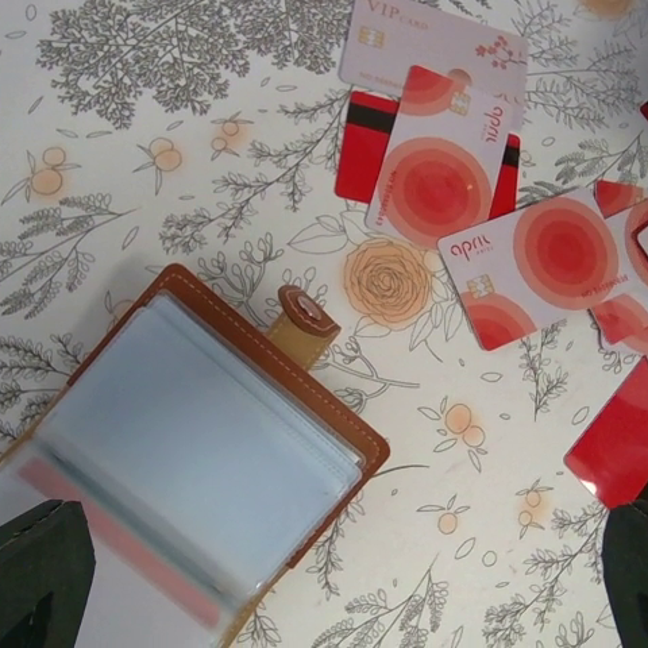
<question>If your eyes travel down the frame, which of the red card at pixel column 640, row 452 or the red-dot card at pixel column 438, row 181 is the final one they meet?</question>
<answer>the red card</answer>
<question>In a per-half count of items, which half's total, right or left, does the red-dot card at pixel column 438, row 181 not add to?</question>
<answer>left</answer>
<question>If a strip of tape covers one side edge of the picture far enough to hide the red card at pixel column 640, row 452 but not the red-dot card at pixel column 438, row 181, which edge is it on: left or right?</question>
<answer>right</answer>
<question>If this image loads line by line from the top down, which of the red-dot card at pixel column 438, row 181 or the red card at pixel column 640, row 452 appears on screen first?</question>
<answer>the red-dot card</answer>
